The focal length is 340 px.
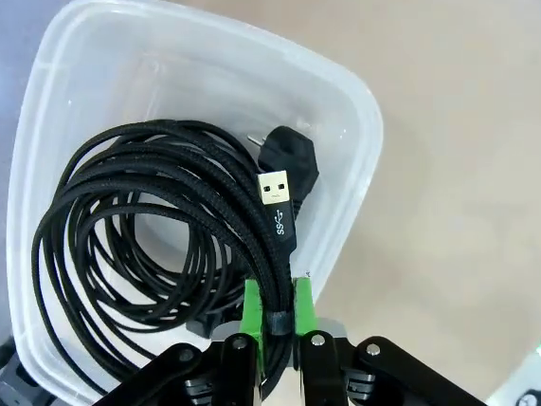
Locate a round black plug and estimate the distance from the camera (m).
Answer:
(296,154), 0.233 m

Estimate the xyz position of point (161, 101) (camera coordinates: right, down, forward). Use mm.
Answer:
(-92, -85, 270)

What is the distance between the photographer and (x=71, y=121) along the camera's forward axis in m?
0.221

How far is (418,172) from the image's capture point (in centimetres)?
28.2

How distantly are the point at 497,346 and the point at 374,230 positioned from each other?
0.248 metres

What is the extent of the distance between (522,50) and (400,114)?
5.87 inches

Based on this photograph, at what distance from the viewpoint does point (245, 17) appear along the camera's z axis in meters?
0.255

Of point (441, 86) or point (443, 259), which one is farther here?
point (443, 259)

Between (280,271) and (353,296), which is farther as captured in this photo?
(353,296)

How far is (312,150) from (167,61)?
0.142 metres

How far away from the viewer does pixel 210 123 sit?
27.3 centimetres

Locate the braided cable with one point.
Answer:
(168, 230)

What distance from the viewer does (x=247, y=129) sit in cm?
27.5

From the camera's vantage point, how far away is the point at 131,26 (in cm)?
18.4

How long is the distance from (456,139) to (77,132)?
0.318 metres

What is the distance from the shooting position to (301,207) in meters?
0.252

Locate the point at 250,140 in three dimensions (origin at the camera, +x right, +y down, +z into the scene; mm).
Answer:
(-16, -51, 277)

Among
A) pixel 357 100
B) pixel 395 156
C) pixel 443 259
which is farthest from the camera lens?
pixel 443 259

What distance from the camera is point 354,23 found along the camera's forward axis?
0.818 ft
